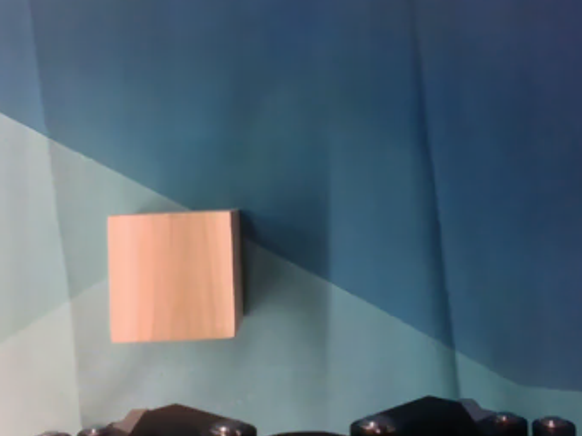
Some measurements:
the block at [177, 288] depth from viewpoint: 36 cm.
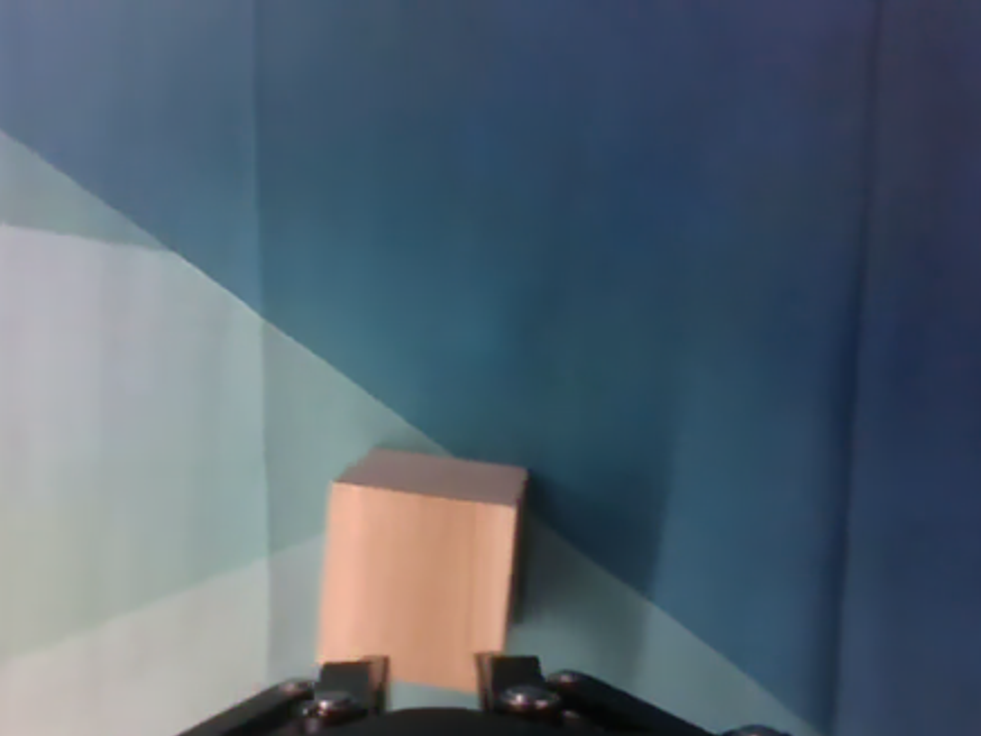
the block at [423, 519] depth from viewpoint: 31 cm.
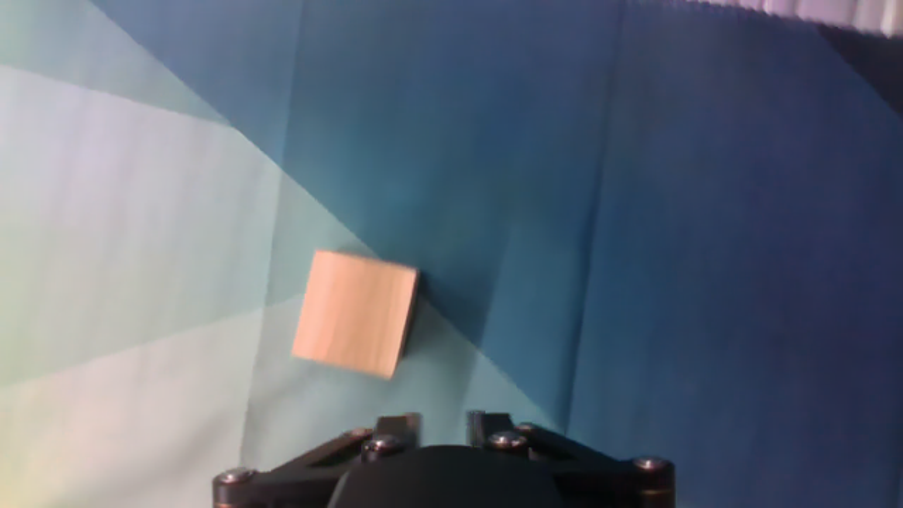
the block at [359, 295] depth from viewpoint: 35 cm.
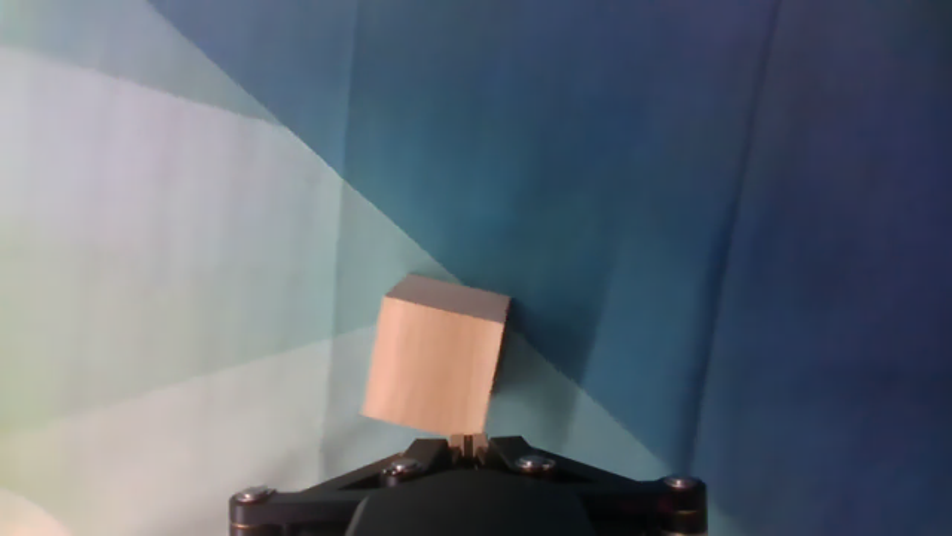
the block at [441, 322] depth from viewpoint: 31 cm.
